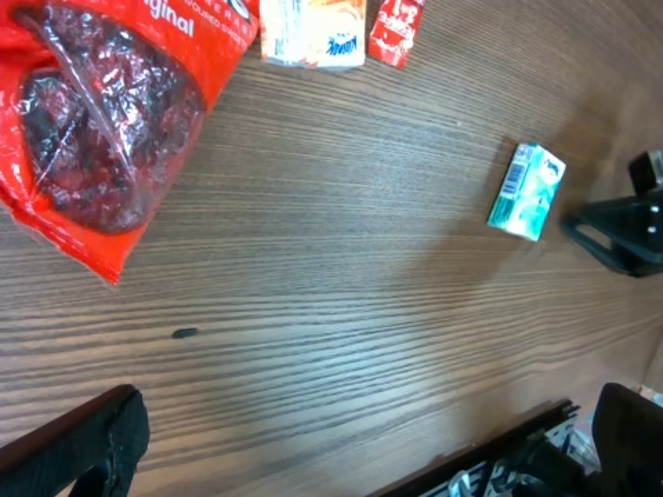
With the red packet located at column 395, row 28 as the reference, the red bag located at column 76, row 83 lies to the left in the picture.
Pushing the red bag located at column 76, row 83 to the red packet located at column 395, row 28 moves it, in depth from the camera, farther
